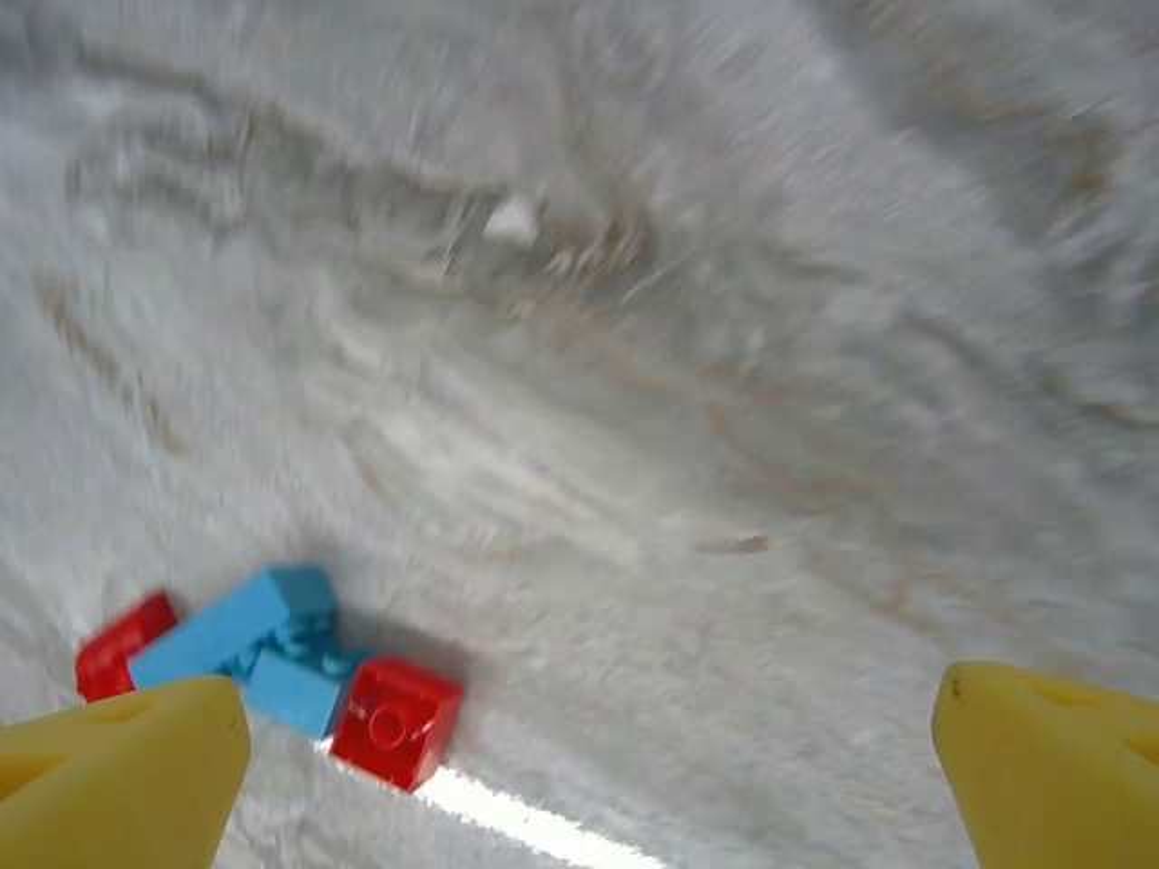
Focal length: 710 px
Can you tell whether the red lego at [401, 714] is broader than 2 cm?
Yep.
